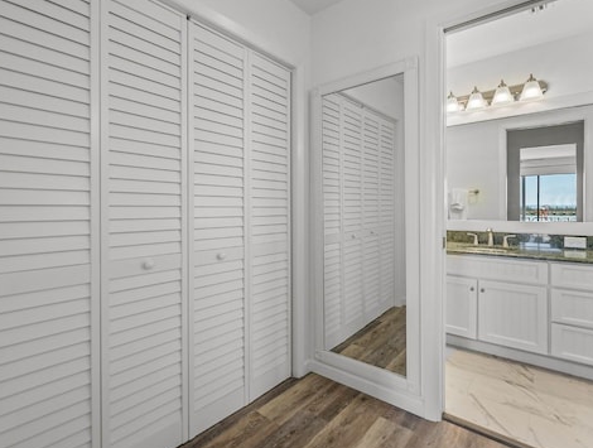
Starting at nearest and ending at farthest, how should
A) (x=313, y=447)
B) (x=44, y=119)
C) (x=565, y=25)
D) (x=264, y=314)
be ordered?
(x=44, y=119)
(x=313, y=447)
(x=264, y=314)
(x=565, y=25)

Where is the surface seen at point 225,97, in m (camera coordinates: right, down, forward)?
(-0.40, -0.70, 1.83)

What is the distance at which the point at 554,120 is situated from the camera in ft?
9.32

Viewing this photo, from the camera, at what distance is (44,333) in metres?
1.19

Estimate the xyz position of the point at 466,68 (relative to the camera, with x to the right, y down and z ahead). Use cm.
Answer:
(160, -147, 321)

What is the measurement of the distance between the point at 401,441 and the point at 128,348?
1.41m

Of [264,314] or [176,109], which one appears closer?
[176,109]

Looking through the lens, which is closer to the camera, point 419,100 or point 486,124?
point 419,100

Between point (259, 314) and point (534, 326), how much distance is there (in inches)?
80.6

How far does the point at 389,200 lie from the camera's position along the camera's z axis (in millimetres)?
2110

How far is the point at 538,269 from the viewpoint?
2559 millimetres

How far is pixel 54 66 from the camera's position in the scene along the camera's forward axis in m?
1.19

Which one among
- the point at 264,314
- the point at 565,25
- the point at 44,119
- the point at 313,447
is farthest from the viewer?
the point at 565,25

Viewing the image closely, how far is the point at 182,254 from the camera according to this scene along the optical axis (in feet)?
5.40

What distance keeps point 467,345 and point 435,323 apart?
127 centimetres

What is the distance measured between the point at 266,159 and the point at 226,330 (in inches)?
41.1

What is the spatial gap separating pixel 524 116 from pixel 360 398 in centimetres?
268

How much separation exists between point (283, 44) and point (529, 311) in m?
2.61

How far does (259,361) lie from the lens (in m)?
2.11

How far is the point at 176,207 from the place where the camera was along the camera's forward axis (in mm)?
1611

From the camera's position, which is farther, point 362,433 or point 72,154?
point 362,433

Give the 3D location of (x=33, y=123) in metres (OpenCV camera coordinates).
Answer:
(-0.92, -0.35, 1.14)

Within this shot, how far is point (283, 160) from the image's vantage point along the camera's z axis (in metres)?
2.24
